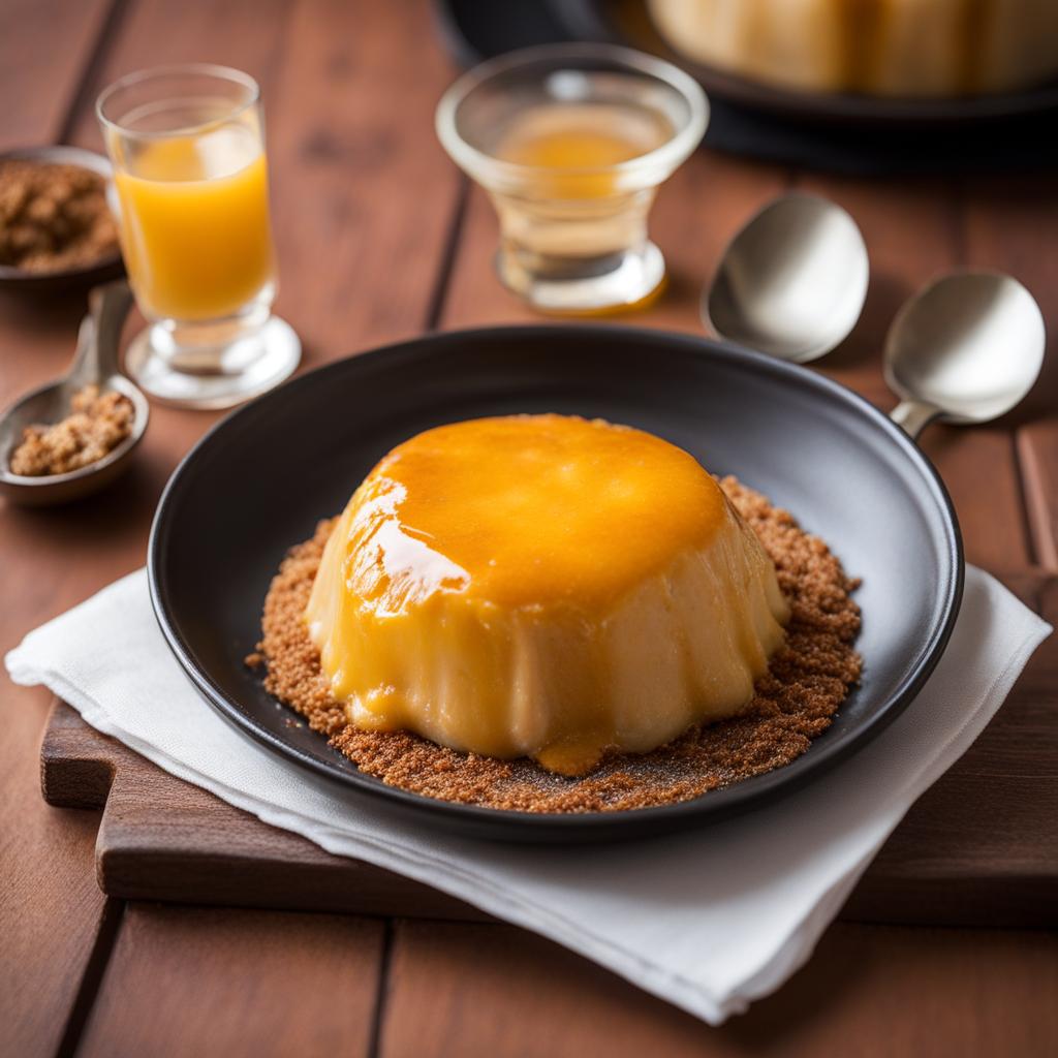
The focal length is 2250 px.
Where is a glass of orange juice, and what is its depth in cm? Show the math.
Pixel: (198, 235)
Edges: (173, 67), (220, 406)
Span in pixels = √((220 - 173)² + (406 - 67)²) = 342 px
Physical span ≈ 9.9 cm
Distance = focal length × physical span / span in pixels = 2250 × 9.9 / 342 = 65.1 cm
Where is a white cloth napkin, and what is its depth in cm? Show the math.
Pixel: (591, 893)
Edges: (13, 678), (880, 841)
Span in pixels = √((880 - 13)² + (841 - 678)²) = 882 px
Physical span ≈ 18.9 cm
Distance = focal length × physical span / span in pixels = 2250 × 18.9 / 882 = 48.2 cm
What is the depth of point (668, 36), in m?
0.779
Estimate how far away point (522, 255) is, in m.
0.691
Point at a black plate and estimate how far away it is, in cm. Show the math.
Pixel: (555, 376)
Edges: (155, 522), (955, 522)
Span in pixels = 955 - 155 = 800 px
Physical span ≈ 20.5 cm
Distance = focal length × physical span / span in pixels = 2250 × 20.5 / 800 = 57.7 cm
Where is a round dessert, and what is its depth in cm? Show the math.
Pixel: (541, 592)
Edges: (313, 588), (783, 601)
Span in pixels = √((783 - 313)² + (601 - 588)²) = 470 px
Physical span ≈ 10.7 cm
Distance = focal length × physical span / span in pixels = 2250 × 10.7 / 470 = 51.2 cm
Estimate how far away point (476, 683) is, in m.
0.506
